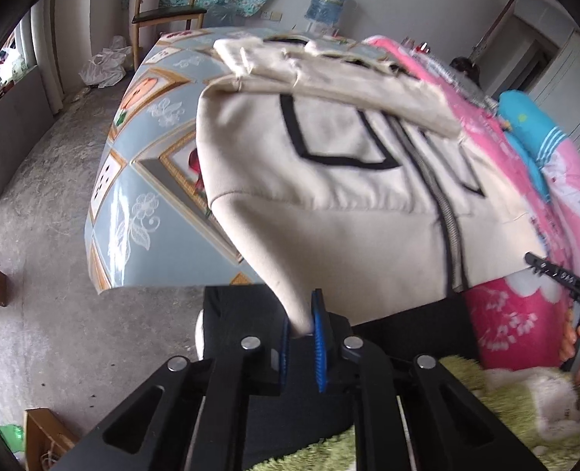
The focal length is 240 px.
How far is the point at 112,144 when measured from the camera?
0.199m

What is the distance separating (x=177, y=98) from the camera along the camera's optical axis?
0.723 feet

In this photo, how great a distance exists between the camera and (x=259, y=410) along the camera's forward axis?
0.150 metres

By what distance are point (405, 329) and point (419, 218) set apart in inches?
4.24

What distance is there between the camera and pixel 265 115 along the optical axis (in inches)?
9.09

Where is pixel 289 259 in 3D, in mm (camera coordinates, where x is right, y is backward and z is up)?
(-1, -146, -15)

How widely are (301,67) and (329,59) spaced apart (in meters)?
0.117

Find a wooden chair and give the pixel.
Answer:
(162,20)

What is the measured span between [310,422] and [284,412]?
0.023 m

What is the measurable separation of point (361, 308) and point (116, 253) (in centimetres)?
18.9

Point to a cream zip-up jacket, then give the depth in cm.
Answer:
(335, 198), 18.6 cm

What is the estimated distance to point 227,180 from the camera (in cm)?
16.4

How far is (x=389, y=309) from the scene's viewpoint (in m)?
0.179

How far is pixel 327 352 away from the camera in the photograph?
0.235ft

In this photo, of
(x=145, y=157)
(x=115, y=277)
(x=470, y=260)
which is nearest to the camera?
(x=115, y=277)

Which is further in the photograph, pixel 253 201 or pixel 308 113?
pixel 308 113

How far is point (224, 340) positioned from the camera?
0.471 ft

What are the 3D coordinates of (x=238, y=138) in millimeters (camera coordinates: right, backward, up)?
(-48, -203, 89)

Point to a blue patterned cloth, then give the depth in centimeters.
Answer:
(143, 166), 16.9 centimeters

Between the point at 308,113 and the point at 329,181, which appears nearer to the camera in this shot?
the point at 329,181
